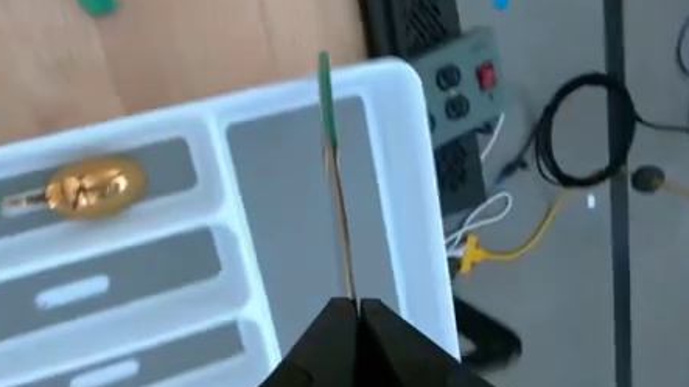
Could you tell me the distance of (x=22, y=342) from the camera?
27.7cm

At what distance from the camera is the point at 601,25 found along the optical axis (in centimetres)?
149.7

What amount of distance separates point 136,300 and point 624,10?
1.64 meters

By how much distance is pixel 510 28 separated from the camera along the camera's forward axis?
138.7 cm

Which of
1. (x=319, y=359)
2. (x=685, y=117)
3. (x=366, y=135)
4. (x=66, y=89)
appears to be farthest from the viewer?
(x=685, y=117)

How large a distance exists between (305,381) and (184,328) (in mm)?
239

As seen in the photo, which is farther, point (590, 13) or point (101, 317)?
point (590, 13)

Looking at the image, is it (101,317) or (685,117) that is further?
(685,117)

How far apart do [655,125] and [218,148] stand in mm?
1723

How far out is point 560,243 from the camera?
1.56 metres

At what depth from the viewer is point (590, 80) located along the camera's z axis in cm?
132.6

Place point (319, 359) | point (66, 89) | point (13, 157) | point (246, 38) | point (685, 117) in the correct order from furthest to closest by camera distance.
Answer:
point (685, 117) > point (246, 38) > point (66, 89) > point (13, 157) > point (319, 359)

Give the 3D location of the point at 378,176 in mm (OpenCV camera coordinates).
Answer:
(23, -11, 349)

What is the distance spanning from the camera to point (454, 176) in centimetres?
73.9

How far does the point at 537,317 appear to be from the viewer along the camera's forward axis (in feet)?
5.18

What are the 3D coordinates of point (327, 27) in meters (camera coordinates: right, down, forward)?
(-0.012, -0.104, 0.323)

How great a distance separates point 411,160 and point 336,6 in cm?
10.7

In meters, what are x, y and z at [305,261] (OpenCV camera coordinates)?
(-0.027, 0.047, 0.341)

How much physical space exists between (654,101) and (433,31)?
123.9cm

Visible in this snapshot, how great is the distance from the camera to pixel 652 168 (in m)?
1.16

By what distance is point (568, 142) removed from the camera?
1.48m

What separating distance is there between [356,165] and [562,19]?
132.6cm

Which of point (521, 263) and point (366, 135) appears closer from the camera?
point (366, 135)
